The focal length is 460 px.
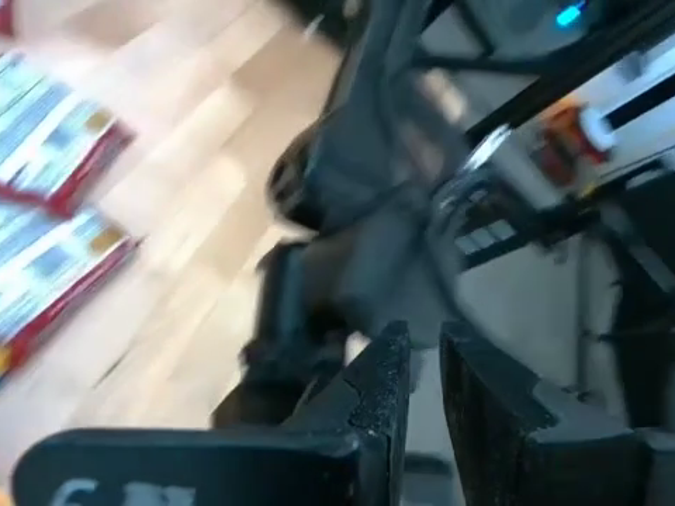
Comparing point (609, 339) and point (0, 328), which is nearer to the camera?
point (0, 328)

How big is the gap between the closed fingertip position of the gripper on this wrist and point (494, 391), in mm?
41

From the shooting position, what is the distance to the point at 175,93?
52.5 centimetres

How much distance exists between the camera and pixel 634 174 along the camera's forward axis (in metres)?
2.960

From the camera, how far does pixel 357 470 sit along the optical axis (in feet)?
0.116

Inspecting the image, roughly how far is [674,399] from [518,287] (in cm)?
95.5

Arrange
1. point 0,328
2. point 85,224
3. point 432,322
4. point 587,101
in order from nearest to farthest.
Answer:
1. point 432,322
2. point 0,328
3. point 85,224
4. point 587,101

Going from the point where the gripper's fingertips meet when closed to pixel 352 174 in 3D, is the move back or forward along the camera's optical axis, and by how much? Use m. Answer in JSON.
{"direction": "forward", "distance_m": 0.182}

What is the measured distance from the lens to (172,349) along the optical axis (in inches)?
16.75

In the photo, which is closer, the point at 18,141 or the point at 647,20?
the point at 18,141

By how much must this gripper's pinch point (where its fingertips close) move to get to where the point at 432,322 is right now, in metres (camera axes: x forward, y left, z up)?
(0.102, -0.024, -0.012)

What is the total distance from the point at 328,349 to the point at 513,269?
2264mm

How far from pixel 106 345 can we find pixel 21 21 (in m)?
0.319

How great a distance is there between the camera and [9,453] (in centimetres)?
34.0

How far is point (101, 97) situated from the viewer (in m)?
0.475

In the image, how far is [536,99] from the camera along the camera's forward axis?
644 millimetres

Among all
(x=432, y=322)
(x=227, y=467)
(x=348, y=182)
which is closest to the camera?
(x=227, y=467)

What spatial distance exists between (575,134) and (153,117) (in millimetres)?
3044

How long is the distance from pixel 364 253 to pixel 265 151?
398 millimetres

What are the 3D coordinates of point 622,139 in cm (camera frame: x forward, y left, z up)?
(291.4, -193.5, 77.2)

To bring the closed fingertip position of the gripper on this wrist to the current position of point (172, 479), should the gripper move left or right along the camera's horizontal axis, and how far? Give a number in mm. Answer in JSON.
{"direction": "left", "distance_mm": 34}

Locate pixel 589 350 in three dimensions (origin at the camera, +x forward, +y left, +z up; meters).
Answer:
(2.418, -1.417, -0.548)

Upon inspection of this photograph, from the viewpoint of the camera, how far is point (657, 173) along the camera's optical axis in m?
2.805

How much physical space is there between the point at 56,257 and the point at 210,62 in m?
0.315

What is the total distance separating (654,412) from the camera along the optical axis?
208.3cm

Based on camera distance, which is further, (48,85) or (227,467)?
(48,85)

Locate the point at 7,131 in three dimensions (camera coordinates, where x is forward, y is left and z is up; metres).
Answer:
(0.374, 0.253, 0.094)
